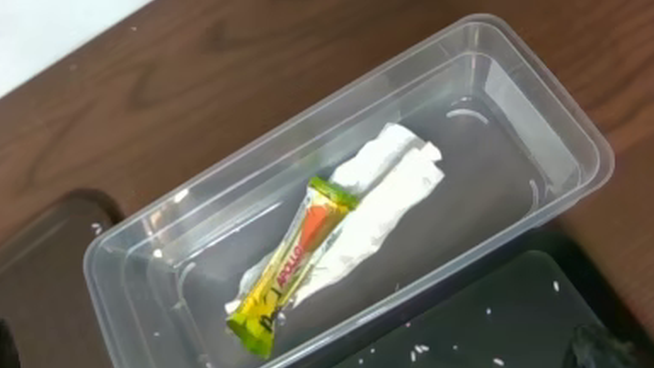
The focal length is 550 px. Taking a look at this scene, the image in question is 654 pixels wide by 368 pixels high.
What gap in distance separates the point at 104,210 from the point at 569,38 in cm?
41.9

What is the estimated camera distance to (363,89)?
38.3 centimetres

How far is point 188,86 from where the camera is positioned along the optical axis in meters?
0.505

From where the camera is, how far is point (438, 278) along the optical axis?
37.6 cm

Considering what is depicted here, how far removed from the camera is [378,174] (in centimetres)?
43.1

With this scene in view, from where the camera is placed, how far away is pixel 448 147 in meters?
0.439

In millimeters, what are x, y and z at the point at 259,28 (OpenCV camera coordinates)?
(-63, -145, 507)

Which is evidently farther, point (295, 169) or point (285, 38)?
point (285, 38)

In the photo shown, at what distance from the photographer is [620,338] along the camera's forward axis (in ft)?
1.257

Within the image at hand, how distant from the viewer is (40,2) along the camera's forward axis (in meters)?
0.475

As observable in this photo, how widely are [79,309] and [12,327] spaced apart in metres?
0.068

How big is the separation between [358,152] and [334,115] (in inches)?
2.08

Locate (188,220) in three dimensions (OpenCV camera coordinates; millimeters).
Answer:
(-106, 28, 415)

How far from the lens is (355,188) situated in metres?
0.433

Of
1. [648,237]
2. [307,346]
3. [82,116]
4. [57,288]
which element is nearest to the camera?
[307,346]

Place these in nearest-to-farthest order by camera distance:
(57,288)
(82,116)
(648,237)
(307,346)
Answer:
(307,346) < (648,237) < (57,288) < (82,116)

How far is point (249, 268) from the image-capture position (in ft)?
1.455

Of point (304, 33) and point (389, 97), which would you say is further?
point (304, 33)

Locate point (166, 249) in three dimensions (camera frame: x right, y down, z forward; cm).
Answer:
(-12.7, 5.2, 42.9)

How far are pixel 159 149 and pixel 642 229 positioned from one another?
38.8 centimetres

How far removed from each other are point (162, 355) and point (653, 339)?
0.329 m

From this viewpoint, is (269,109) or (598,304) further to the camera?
(269,109)

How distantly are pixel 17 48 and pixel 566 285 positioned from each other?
516 mm
